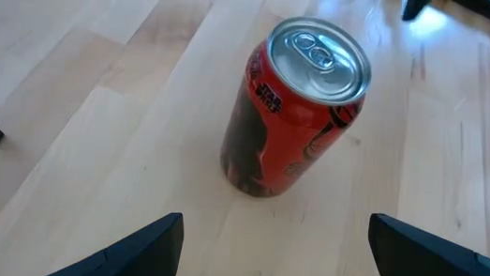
Operator: what sideways move puts the gripper in line with the can at pixel (307, 71) (mm)? Roughly is fine. Spell it out.
Robot: Right by nineteen millimetres.
Operator: To aim the TCP right at the can at pixel (307, 71), is that up or down in the image?
Robot: Up.
Operator: How far must I push the gripper forward so the fingertips line up with the can at pixel (307, 71) (mm)? Roughly is fine. Spell it out.
Robot: Sixty millimetres.
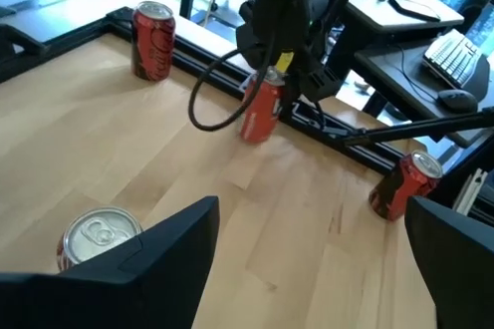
Operator: what sideways move puts the gripper in line with the silver-topped can at pixel (105, 227) (mm)? Roughly is fine. Spell it out.
Robot: Left by one hundred fifty-three millimetres.
Operator: To aim the TCP right at the silver-topped can at pixel (105, 227), is that up or down in the image?
Robot: Down.
Operator: How far must I push the gripper forward so the fingertips line up with the silver-topped can at pixel (105, 227) (mm)? Roughly is fine. Spell it out.
Robot: One hundred twenty-seven millimetres.
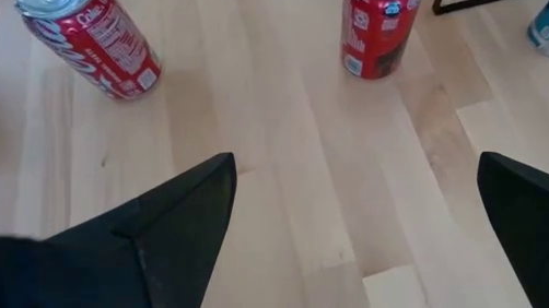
Operator: what sideways move puts the gripper in line with the red can at pixel (77, 18) (mm)? Roughly is fine. Spell it out.
Robot: Left by one hundred ninety-six millimetres.
Operator: To aim the TCP right at the red can at pixel (77, 18), is that up or down in the image?
Robot: Up.
Operator: How far must I push the gripper forward so the fingertips line up with the red can at pixel (77, 18) (mm)? Roughly is fine. Spell it out.
Robot: One hundred seventy-three millimetres.
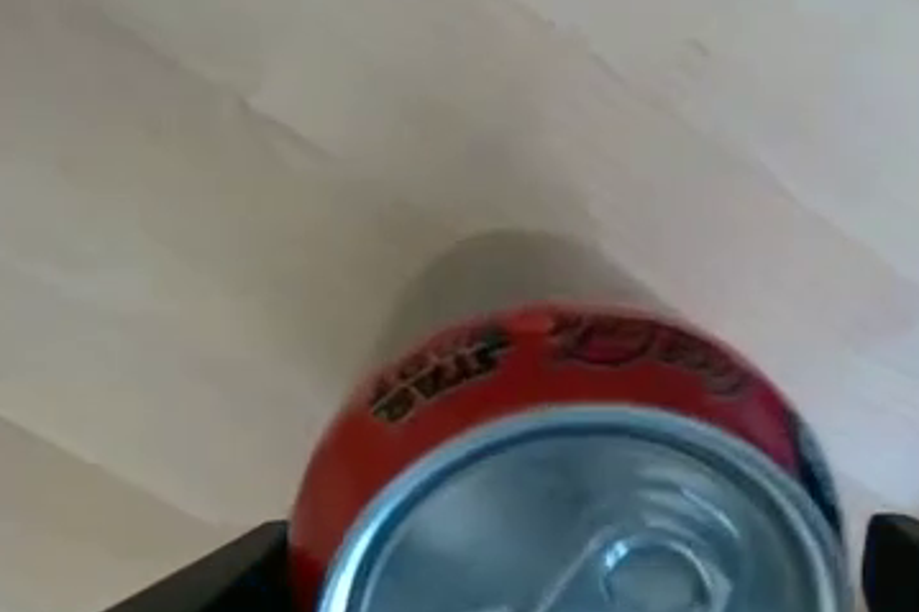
Operator: what sideways move puts the gripper in line with the can at pixel (572, 582) (mm)? Roughly is fine. Spell it out.
Robot: Left by four millimetres.
